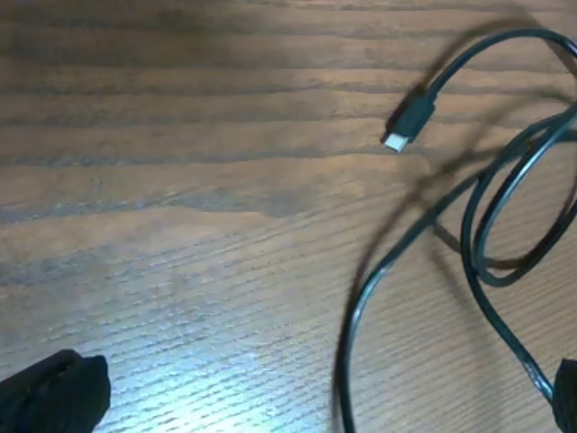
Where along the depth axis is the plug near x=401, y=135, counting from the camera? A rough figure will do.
21 cm, roughly.
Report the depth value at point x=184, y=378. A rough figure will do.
Its depth is about 18 cm.
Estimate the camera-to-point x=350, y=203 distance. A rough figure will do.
Depth: 21 cm.
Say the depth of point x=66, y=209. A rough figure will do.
Its depth is about 17 cm.
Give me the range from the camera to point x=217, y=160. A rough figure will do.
Point x=217, y=160 sits about 18 cm away.
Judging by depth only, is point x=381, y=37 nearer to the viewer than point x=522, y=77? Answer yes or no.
yes
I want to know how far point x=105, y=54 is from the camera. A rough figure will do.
I'd estimate 17 cm.
